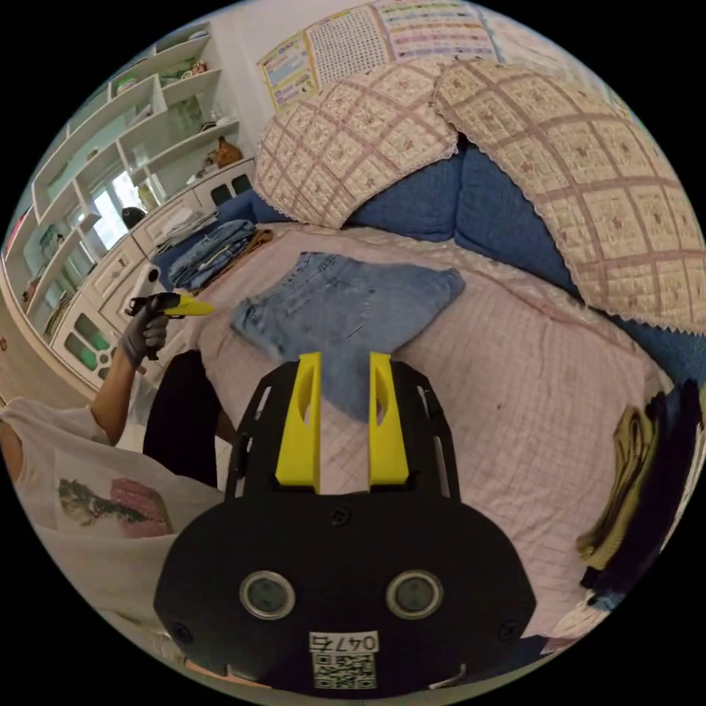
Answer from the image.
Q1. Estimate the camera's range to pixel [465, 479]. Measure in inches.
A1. roughly 10.6 inches

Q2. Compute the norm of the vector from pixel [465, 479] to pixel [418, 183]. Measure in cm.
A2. roughly 84.6 centimeters

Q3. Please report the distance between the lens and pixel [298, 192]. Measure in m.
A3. roughly 0.831 meters

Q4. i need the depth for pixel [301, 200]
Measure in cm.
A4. roughly 85.4 centimeters

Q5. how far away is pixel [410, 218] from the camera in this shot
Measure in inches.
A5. roughly 25.7 inches

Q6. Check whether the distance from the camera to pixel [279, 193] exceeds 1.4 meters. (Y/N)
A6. N

